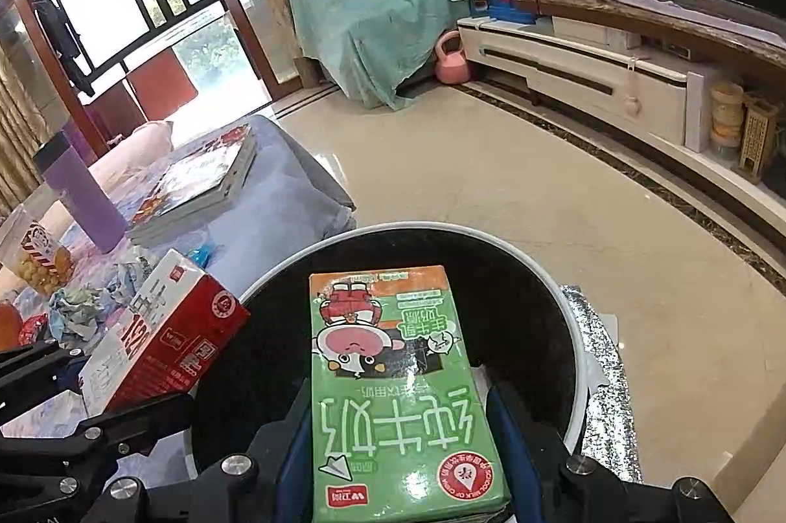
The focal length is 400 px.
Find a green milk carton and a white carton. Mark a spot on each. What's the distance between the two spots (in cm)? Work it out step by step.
Green milk carton: pixel (396, 393), depth ~ 10.7 cm
White carton: pixel (170, 341), depth ~ 15.2 cm
Gap in the image plane ~ 10.0 cm
Depth gap = 15.2 - 10.7 = 4.5 cm
Total distance = sqrt(gap in the image plane**2 + depth gap**2) = sqrt(10.0**2 + 4.5**2) = 11.0 cm
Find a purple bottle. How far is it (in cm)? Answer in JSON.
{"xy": [79, 186], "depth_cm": 38.6}
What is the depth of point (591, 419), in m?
0.371
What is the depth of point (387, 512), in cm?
8.4
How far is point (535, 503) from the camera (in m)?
0.070
